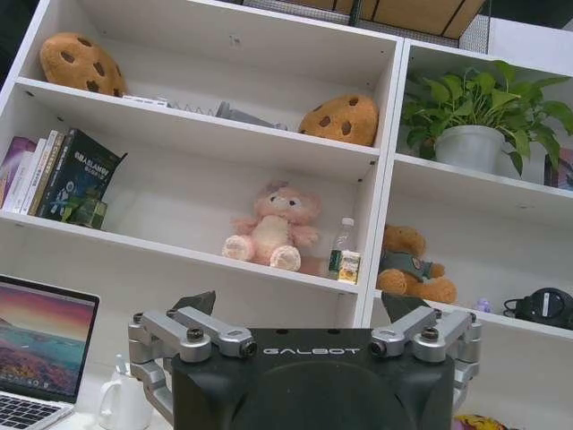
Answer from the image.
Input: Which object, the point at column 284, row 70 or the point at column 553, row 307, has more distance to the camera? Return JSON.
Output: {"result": "point at column 284, row 70"}
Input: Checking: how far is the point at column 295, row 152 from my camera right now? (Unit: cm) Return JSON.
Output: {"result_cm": 95.7}
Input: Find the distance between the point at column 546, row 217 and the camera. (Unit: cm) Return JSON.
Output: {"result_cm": 102.1}
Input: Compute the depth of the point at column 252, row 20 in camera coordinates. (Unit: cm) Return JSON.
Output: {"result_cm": 97.3}
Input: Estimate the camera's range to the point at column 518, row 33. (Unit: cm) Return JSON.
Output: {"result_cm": 131.3}
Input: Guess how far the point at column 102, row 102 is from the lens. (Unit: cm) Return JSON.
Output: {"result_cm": 89.8}
